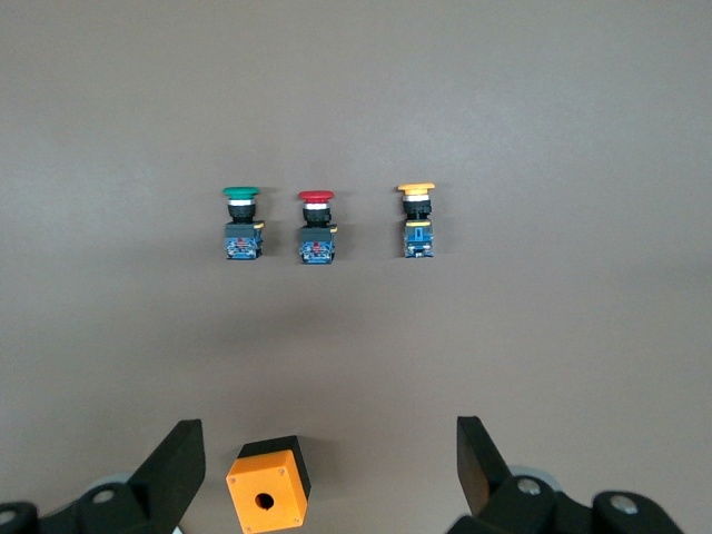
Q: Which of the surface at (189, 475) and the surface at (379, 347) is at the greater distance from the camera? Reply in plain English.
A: the surface at (379, 347)
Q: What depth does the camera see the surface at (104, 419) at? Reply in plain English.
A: Estimated at 54.8 centimeters.
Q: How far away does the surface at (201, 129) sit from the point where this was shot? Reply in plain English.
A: I'd estimate 47.2 centimeters.
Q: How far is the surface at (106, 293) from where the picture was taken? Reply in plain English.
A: Somewhere near 51.5 centimeters.
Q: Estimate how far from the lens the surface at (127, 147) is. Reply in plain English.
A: Roughly 48.0 centimeters from the viewpoint.
